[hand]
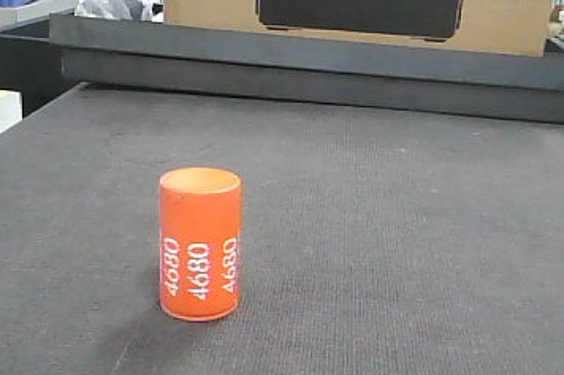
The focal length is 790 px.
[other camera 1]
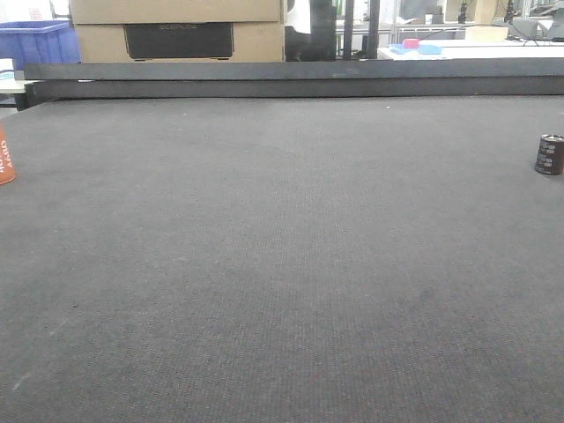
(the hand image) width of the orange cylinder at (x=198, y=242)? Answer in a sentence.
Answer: To grasp the orange cylinder at (x=198, y=242), the gripper must open about 4.4 centimeters.
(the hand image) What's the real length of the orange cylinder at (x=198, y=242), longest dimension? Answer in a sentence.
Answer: The actual length of the orange cylinder at (x=198, y=242) is close to 8.8 centimeters.
